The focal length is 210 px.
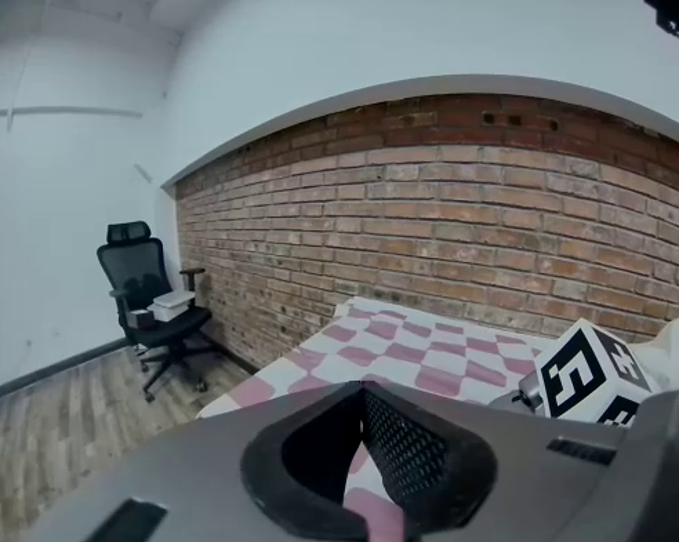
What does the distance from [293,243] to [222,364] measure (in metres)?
1.237

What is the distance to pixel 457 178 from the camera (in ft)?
1.743

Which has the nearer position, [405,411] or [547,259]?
[405,411]

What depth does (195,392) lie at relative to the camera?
1152 mm

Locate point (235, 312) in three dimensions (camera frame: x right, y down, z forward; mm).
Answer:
(-713, 277, 1348)

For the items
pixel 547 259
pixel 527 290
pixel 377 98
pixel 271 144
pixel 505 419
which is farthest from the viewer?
pixel 271 144

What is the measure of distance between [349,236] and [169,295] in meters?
1.480

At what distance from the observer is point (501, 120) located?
1.387 feet

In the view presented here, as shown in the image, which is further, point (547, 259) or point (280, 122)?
point (280, 122)

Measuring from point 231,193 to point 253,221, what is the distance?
278 millimetres

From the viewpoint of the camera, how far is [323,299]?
88.8cm

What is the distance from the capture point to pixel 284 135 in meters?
0.846

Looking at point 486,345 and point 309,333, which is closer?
point 486,345

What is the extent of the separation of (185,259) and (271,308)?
1.261 metres

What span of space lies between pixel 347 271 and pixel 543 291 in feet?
2.175

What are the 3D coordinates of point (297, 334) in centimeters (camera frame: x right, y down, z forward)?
(-21.7, 32.2, 103.1)

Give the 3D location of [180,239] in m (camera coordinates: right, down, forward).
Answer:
(-1.513, -0.307, 1.745)

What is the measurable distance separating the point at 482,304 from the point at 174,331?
1.600m

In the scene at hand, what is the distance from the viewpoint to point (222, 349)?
1.586 meters

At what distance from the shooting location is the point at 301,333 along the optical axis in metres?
1.011

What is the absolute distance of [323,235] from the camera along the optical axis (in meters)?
0.826

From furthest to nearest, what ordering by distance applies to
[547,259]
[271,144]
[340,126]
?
[271,144], [340,126], [547,259]

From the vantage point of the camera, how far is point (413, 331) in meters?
0.533
